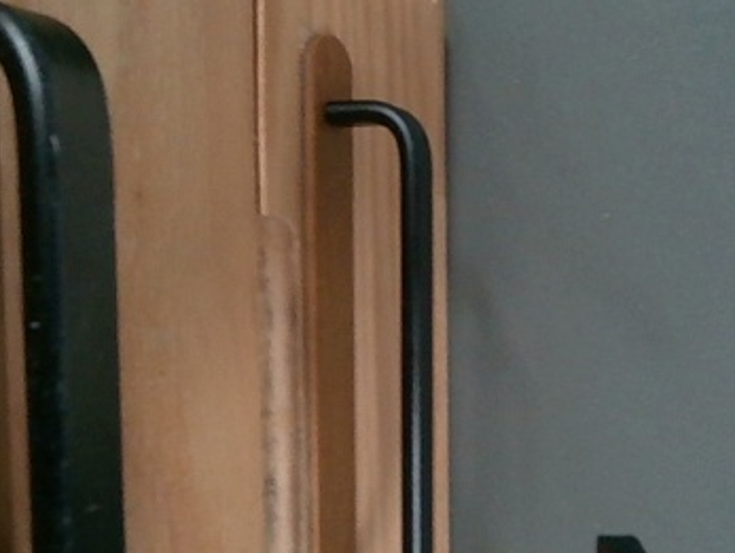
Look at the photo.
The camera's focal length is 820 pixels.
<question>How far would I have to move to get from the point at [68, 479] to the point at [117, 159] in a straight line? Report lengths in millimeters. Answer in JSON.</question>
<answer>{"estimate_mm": 80}</answer>
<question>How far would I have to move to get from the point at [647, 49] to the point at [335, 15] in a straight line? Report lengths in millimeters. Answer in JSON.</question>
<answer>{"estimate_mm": 150}</answer>
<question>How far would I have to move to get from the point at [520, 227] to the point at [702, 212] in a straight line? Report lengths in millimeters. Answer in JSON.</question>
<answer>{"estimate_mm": 79}</answer>
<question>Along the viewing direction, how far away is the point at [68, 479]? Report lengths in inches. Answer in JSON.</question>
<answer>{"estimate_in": 4.5}</answer>
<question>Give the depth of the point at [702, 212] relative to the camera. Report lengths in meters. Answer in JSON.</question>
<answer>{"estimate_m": 0.341}</answer>
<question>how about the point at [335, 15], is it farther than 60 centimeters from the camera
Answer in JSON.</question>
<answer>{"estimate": false}</answer>
